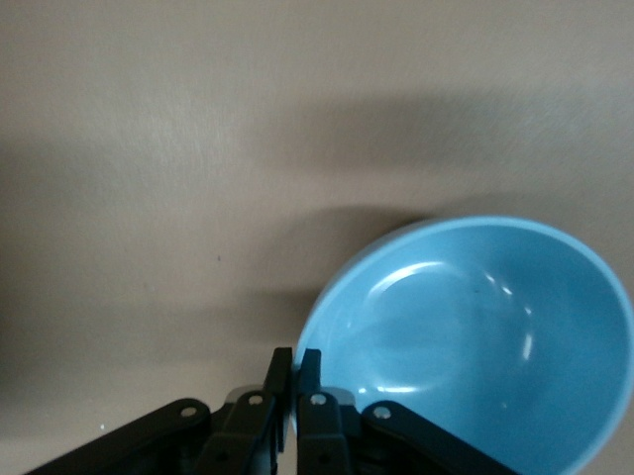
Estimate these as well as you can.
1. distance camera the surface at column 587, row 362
16.2 cm
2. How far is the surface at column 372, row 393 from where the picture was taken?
19.2 cm
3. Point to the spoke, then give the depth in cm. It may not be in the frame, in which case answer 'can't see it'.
can't see it
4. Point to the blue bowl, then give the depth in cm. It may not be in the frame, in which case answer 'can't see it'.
column 476, row 327, 18.7 cm
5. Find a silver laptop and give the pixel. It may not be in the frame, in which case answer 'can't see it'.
can't see it
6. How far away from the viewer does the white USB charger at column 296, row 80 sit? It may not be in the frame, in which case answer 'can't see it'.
can't see it
